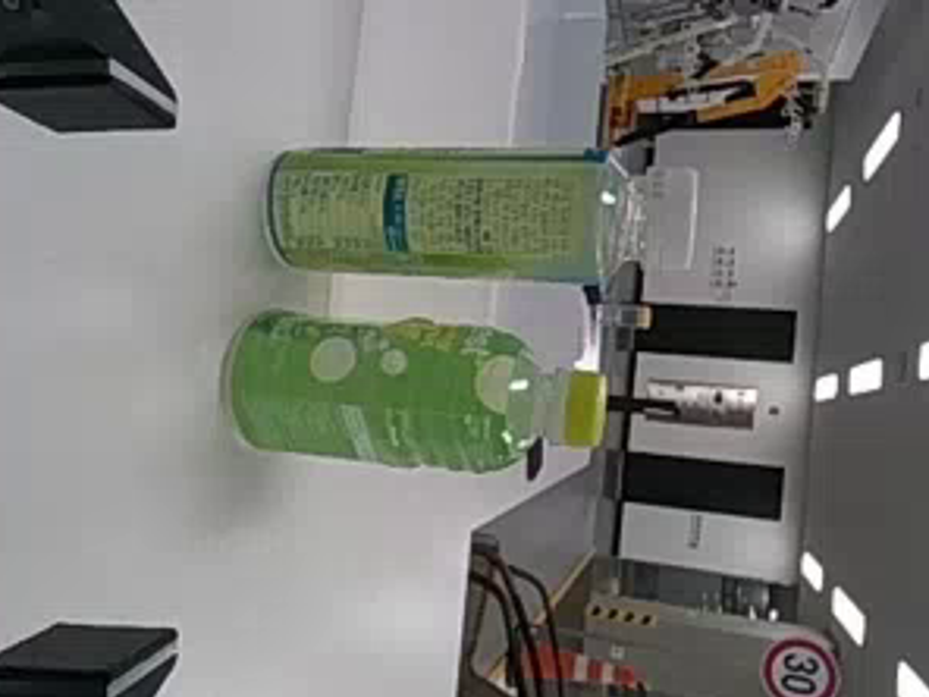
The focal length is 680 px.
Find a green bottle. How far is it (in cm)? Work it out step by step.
Position in the image: (415, 394)
Edges: (224, 378), (602, 410)
Size in the image = √((602 − 224)² + (410 − 378)²) = 379 px
Real size ≈ 14.4 cm
Depth = focal length × real size ÷ size in the image = 680 × 14.4 ÷ 379 = 25.8 cm
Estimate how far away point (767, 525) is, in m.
7.019
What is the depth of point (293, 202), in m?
0.274
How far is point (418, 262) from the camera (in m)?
0.269
